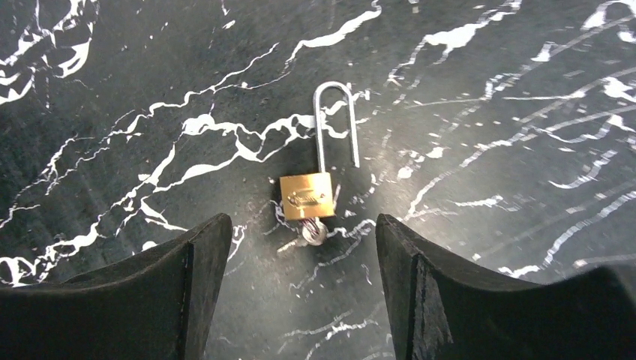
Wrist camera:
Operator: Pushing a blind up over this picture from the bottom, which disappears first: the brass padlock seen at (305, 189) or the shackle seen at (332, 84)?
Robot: the brass padlock
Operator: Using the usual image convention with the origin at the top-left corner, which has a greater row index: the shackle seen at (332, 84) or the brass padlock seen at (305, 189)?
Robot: the brass padlock
